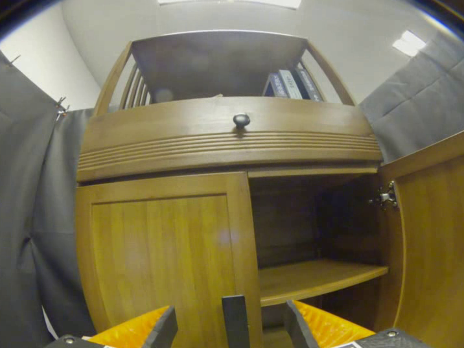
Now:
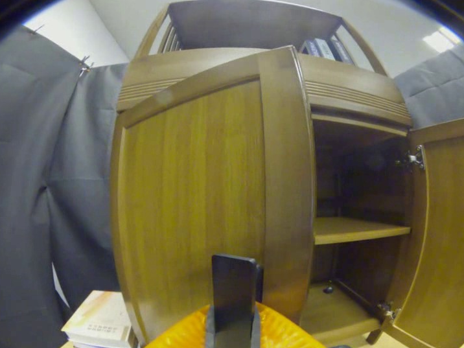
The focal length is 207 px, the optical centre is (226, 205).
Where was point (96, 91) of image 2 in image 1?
[72, 138]
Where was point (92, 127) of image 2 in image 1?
[69, 177]
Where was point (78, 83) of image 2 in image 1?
[55, 128]
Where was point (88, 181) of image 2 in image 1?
[69, 233]
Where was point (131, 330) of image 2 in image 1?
out of view
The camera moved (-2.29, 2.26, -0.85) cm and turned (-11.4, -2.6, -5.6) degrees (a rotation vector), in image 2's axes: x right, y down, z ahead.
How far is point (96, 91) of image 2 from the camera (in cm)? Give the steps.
In image 1: (72, 138)
Lens distortion: too large to triangulate
Depth by eye ≈ 36.9 cm
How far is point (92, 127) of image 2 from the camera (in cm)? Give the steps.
In image 1: (69, 177)
Lens distortion: too large to triangulate
Depth by eye ≈ 36.1 cm
